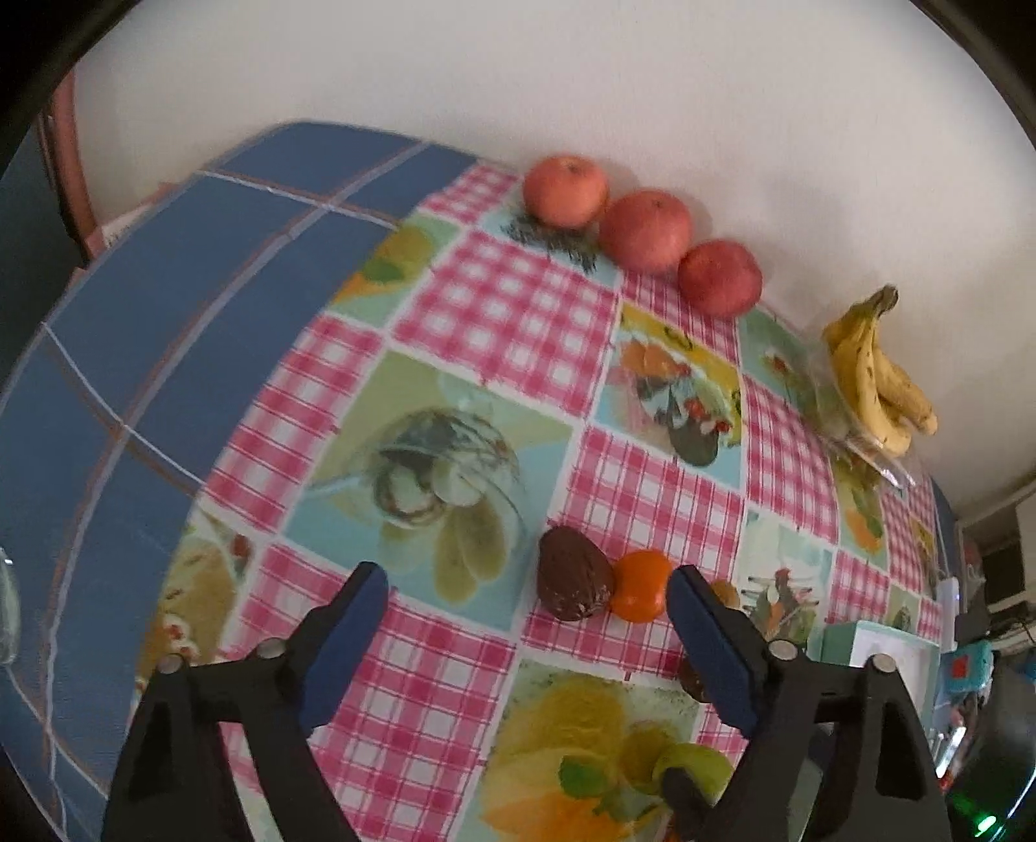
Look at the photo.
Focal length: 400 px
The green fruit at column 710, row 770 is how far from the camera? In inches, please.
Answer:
5in.
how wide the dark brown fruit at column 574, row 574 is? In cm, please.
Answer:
3cm.
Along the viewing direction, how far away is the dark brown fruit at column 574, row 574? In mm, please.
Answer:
160mm.
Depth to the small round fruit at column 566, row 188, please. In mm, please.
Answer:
257mm.
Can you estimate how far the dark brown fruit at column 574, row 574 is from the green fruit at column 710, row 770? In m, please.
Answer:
0.13m.
